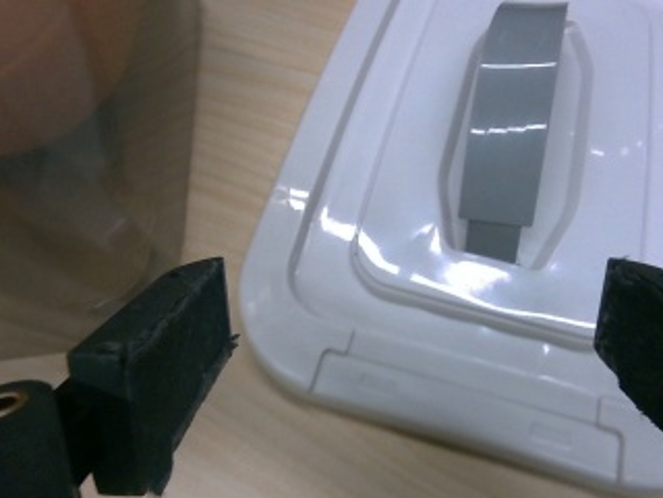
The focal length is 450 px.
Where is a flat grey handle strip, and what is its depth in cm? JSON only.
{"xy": [510, 125], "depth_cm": 14.7}
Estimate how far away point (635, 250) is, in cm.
16.8
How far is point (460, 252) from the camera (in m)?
0.157
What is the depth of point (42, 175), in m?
0.192
